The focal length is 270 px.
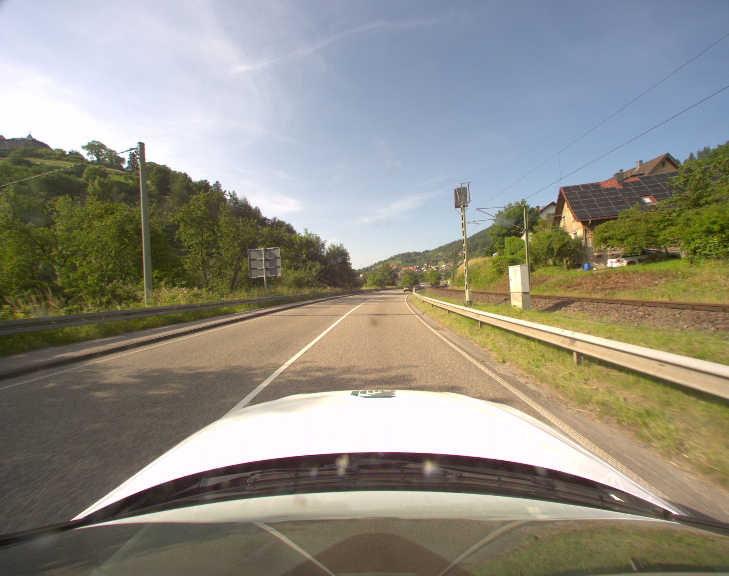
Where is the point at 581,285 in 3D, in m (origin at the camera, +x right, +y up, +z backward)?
(14.16, 0.05, -18.25)

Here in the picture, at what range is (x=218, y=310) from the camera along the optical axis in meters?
13.3

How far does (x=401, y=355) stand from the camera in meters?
6.03

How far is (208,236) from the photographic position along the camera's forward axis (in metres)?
24.8

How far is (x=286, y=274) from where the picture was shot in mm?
40390

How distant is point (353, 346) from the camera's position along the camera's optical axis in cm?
700

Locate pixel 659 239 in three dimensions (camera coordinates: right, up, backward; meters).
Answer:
(22.11, 3.54, -20.81)

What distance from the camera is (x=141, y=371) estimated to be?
501cm

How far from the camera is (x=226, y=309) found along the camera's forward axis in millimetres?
14151

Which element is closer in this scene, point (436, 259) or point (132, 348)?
point (132, 348)

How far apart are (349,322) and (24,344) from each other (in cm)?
875

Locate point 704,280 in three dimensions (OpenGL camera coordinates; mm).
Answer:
(15270, 279, -12452)

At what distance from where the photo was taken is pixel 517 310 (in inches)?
380

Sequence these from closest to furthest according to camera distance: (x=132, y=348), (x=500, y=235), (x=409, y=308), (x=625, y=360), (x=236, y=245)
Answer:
1. (x=625, y=360)
2. (x=132, y=348)
3. (x=409, y=308)
4. (x=236, y=245)
5. (x=500, y=235)

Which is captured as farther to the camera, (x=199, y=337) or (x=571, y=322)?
(x=199, y=337)

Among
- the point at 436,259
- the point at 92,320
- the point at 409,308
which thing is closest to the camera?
the point at 92,320

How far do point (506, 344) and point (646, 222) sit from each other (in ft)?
84.0

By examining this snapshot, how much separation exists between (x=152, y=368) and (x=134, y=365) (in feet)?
2.00

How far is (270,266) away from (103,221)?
402 inches

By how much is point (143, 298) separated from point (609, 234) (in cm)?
3235

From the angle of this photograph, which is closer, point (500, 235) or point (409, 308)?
point (409, 308)

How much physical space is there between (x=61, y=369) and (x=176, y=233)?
74.9ft

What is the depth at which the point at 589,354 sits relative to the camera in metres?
3.84
